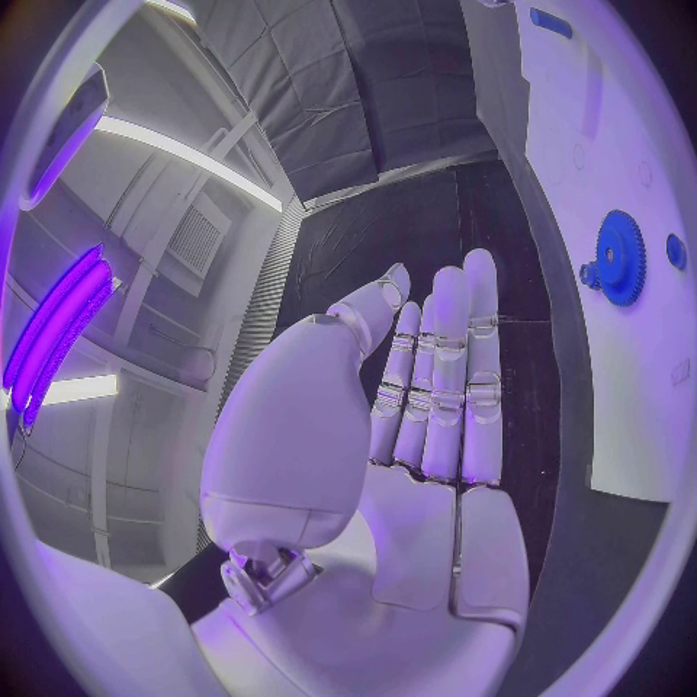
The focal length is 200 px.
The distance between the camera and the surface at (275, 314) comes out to 54.6 inches.
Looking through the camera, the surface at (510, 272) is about 26.2 inches away.
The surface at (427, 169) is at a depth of 40.5 inches.
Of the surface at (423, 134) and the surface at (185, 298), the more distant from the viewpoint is the surface at (185, 298).
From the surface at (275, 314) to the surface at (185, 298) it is 45.4 inches.
